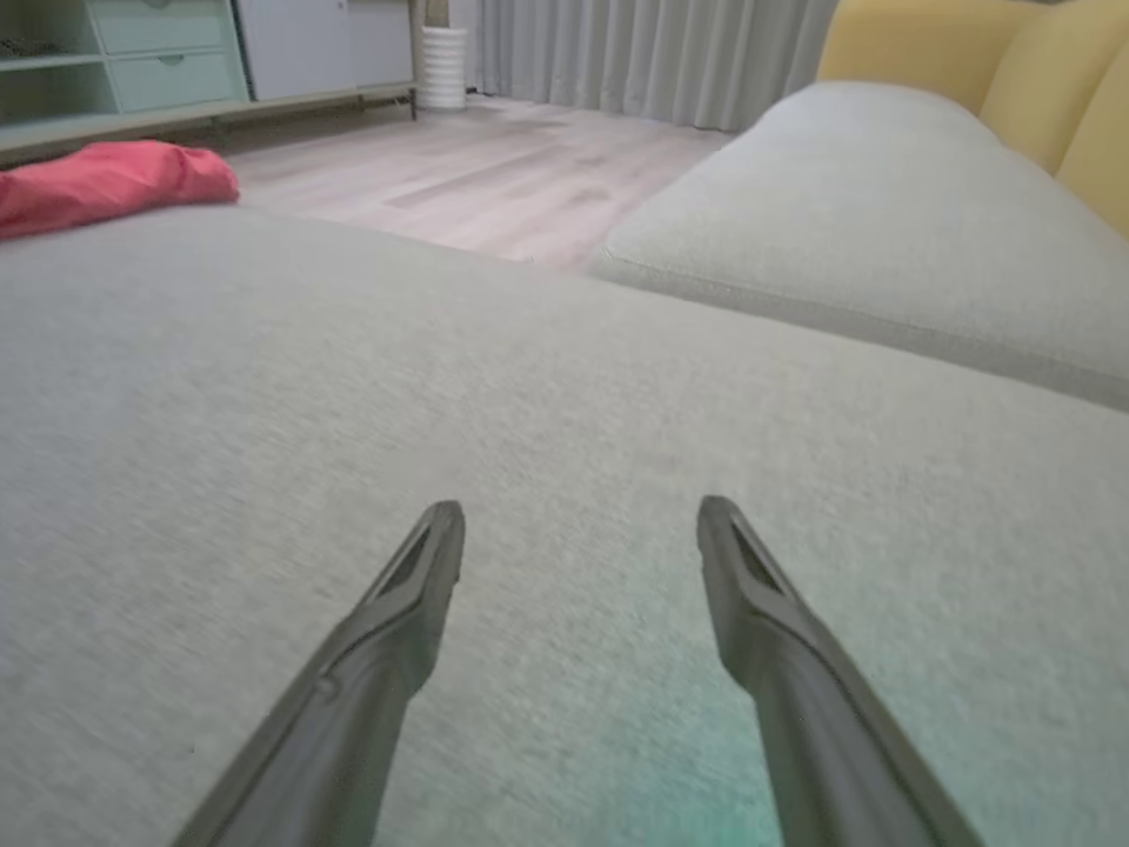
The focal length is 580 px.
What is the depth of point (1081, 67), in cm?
113.7
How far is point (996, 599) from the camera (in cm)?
15.2
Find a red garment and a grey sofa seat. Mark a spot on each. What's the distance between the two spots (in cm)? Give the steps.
Red garment: at (124, 178), depth: about 37.4 cm
Grey sofa seat: at (154, 415), depth: about 18.9 cm
Offset across the image: about 23.8 cm
Depth offset = 37.4 - 18.9 = 18.5 cm
Straight-line distance = sqrt(offset across the image^2 + depth offset^2) = sqrt(23.8^2 + 18.5^2) = 30.1 cm
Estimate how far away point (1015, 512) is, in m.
0.182
